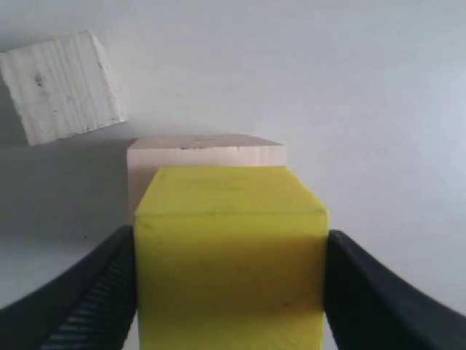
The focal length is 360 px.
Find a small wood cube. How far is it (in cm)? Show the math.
Location: (60, 80)
Edges: (49, 41), (76, 134)
Size in pixels = √((76 - 49)² + (134 - 41)²) = 97 px
True size ≈ 4.9 cm
Depth = focal length × true size / size in pixels = 360 × 4.9 / 97 = 18.2 cm
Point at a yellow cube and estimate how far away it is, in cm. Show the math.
Location: (230, 238)
Edges: (136, 258), (324, 258)
Size in pixels = 324 - 136 = 188 px
True size ≈ 5.6 cm
Depth = focal length × true size / size in pixels = 360 × 5.6 / 188 = 10.7 cm
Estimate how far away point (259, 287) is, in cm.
8.1
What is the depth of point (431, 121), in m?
0.281
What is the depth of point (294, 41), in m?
0.255
